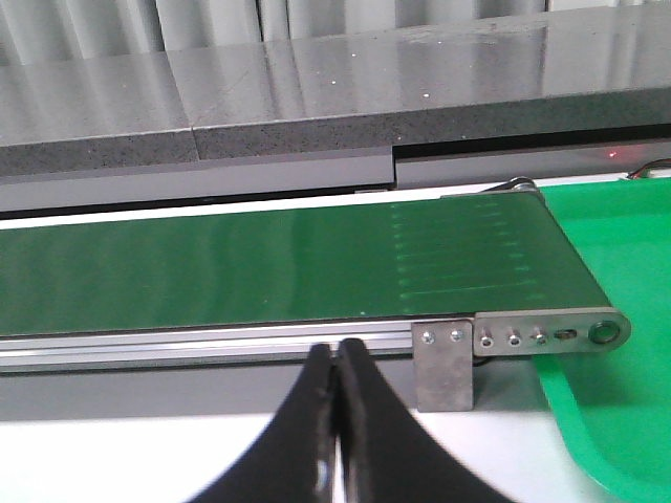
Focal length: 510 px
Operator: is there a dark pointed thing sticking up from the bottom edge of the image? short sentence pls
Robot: Yes, a dark pointed shape sticks up from the bottom edge.
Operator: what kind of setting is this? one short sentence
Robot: It looks like an indoor conveyor setup with metal side rails.
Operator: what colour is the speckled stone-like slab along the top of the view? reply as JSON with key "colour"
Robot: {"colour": "grey"}
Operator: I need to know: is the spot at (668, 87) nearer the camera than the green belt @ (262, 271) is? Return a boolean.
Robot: False
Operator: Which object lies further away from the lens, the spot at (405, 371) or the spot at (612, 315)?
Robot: spot at (405, 371)
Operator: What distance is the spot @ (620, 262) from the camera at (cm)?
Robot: 43.0
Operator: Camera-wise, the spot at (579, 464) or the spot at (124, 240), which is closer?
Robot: spot at (579, 464)
